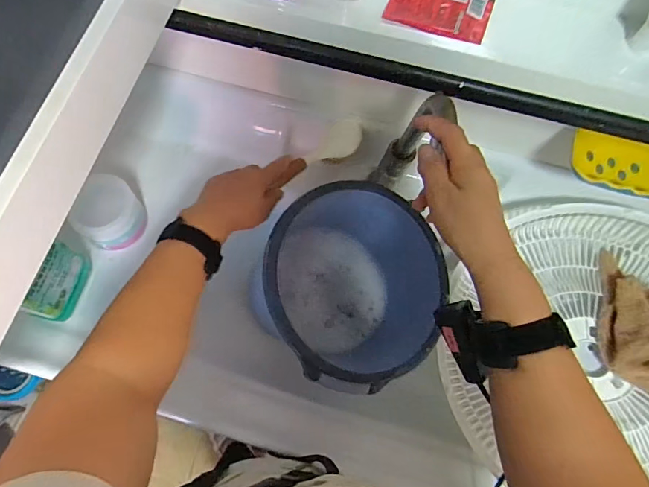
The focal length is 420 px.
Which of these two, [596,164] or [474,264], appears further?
[596,164]

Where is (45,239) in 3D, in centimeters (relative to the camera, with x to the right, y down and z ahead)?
(-19.3, -0.3, 27.1)

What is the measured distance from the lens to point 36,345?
537 mm

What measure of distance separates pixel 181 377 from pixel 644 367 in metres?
0.575

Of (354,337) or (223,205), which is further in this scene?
(354,337)

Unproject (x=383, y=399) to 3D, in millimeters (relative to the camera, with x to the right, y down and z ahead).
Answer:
(79, 217, 603)

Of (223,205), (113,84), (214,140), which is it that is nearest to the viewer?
(113,84)

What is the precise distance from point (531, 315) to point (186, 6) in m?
0.387

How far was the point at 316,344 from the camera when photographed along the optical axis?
0.610 meters

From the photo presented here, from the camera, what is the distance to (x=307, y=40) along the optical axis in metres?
0.390

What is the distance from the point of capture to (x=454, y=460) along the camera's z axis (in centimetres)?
56.6

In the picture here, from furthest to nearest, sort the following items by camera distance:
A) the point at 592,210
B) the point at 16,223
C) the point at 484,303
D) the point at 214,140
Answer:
the point at 214,140, the point at 592,210, the point at 484,303, the point at 16,223

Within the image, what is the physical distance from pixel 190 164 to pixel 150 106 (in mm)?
105

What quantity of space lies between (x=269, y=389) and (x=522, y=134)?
0.482m

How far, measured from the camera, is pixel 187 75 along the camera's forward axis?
1.956 feet

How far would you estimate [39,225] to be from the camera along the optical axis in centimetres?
26.3

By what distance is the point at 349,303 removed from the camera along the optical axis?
632 mm

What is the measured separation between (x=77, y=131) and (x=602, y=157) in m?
0.541

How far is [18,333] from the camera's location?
522mm

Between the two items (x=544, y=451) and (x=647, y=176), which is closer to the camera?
(x=544, y=451)

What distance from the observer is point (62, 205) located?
27.9 cm

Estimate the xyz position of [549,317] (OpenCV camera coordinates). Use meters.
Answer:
(0.166, 0.055, 0.337)

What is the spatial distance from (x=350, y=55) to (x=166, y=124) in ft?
1.158
